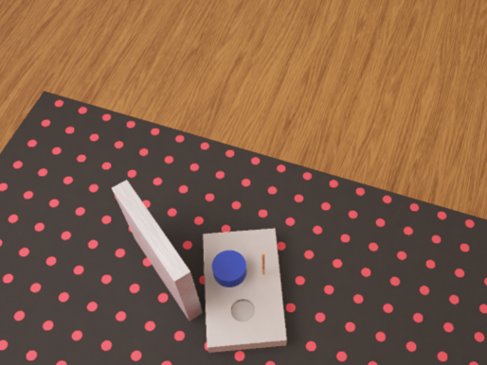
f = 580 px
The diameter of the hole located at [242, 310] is 3 centimeters.
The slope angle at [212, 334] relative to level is 0°.
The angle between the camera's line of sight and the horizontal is 58°.
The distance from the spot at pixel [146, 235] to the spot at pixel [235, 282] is 15 centimeters.
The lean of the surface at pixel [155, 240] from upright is 89°.
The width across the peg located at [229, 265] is 5 centimeters.
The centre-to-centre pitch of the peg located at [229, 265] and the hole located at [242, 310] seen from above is 6 centimeters.
